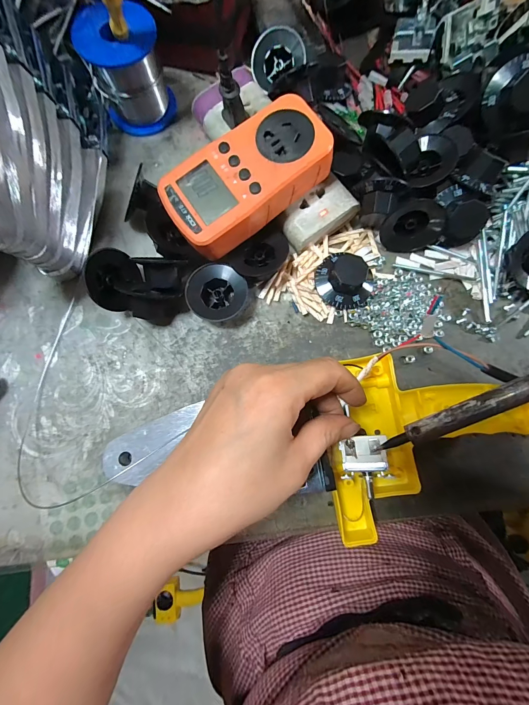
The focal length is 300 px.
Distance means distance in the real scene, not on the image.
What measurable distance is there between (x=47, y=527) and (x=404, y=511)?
269mm

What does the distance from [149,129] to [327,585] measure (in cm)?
48.3

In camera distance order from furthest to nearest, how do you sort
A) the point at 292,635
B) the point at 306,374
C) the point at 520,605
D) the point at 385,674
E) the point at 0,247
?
1. the point at 520,605
2. the point at 292,635
3. the point at 0,247
4. the point at 385,674
5. the point at 306,374

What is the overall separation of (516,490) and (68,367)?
0.370 metres

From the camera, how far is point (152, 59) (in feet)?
0.861

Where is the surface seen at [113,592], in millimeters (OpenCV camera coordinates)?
(-69, 110, 138)

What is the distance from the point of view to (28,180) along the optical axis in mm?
205

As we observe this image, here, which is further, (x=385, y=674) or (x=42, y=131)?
(x=42, y=131)

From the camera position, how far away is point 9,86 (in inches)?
7.35

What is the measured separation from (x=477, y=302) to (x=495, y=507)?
0.538 ft

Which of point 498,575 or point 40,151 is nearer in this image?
point 40,151

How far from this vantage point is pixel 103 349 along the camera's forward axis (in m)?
0.255

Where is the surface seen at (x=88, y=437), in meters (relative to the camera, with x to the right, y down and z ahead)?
(-0.140, 0.068, 0.240)

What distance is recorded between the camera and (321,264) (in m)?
0.256

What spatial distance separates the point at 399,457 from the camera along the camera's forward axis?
226mm

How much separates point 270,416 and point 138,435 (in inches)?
5.34

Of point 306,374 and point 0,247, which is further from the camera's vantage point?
point 0,247

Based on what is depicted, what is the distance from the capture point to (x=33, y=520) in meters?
0.227

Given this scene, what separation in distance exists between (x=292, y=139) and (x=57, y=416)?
11.00 inches

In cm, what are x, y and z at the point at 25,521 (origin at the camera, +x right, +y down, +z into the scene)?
(-18.0, 12.7, 22.7)

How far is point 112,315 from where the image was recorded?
0.260 metres

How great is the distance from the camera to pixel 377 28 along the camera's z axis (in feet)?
1.043

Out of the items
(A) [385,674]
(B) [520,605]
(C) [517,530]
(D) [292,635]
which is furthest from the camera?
(C) [517,530]
